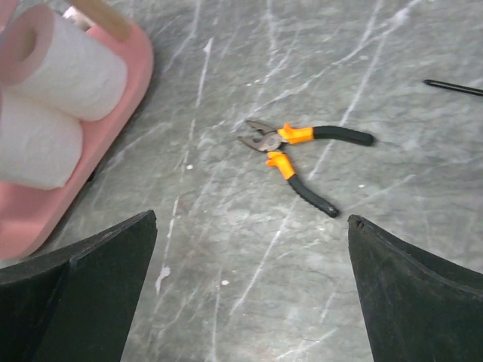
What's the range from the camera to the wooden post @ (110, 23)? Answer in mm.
about 412 millimetres
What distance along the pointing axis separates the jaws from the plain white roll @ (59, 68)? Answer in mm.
about 233 millimetres
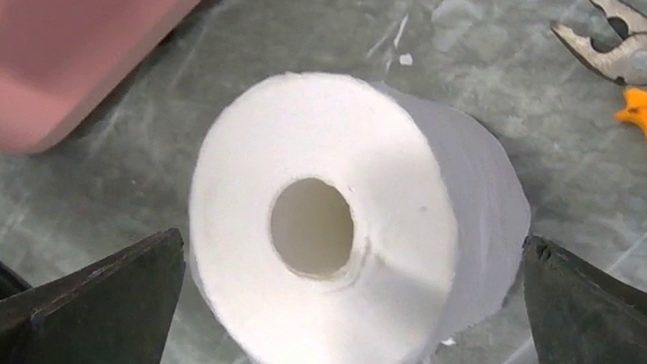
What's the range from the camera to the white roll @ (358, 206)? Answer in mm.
about 195 millimetres
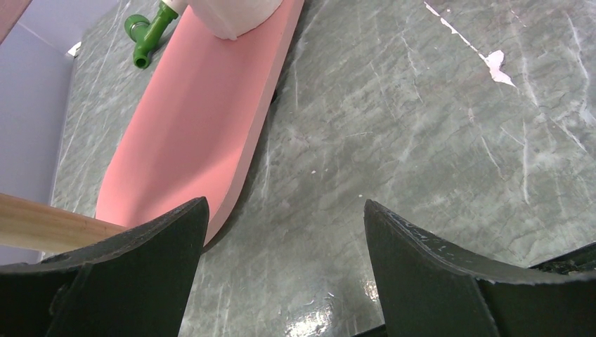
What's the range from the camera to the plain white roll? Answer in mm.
about 296 millimetres
